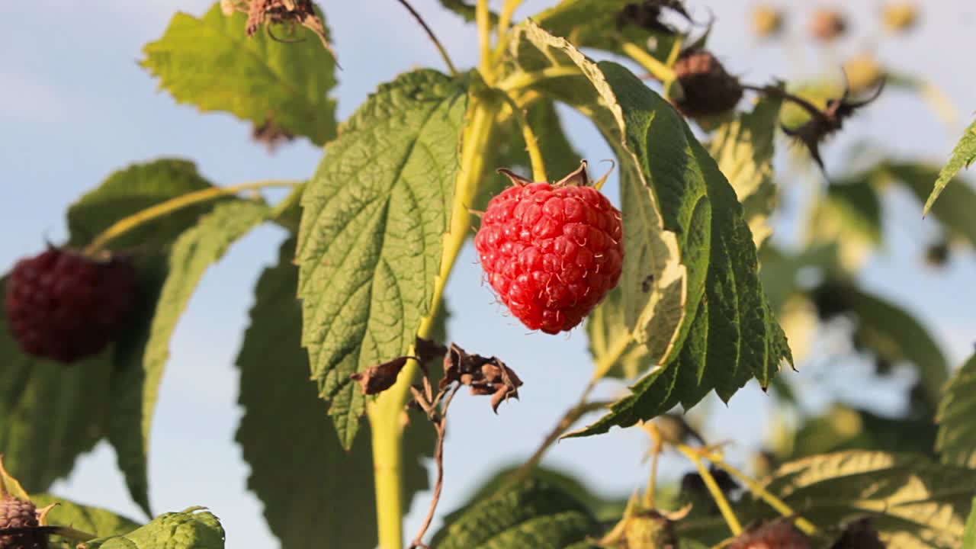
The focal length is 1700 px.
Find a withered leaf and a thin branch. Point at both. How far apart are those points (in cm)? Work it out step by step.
Withered leaf: at (480, 375), depth ≈ 21.7 cm
Thin branch: at (439, 469), depth ≈ 22.4 cm
Difference across the image ≈ 1.4 cm
Depth difference = 22.4 - 21.7 = 0.7 cm
Straight-line distance = √(difference across the image² + depth difference²) = √(1.4² + 0.7²) = 1.6 cm
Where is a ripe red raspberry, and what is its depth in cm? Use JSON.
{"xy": [550, 250], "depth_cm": 22.5}
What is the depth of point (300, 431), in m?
0.300
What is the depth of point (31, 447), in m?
0.318
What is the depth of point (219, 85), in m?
0.289
